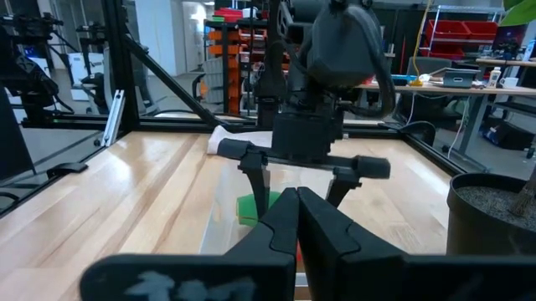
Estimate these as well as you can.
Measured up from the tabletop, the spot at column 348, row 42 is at 235 mm.
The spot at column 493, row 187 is 87 mm above the tabletop.
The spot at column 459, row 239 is 52 mm above the tabletop.
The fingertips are 179 mm off the tabletop.
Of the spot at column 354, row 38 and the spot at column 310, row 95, the spot at column 354, row 38 is higher.
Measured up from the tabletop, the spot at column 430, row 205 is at 0 mm.
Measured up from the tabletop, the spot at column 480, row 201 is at 85 mm.
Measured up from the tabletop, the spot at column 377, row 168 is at 122 mm.
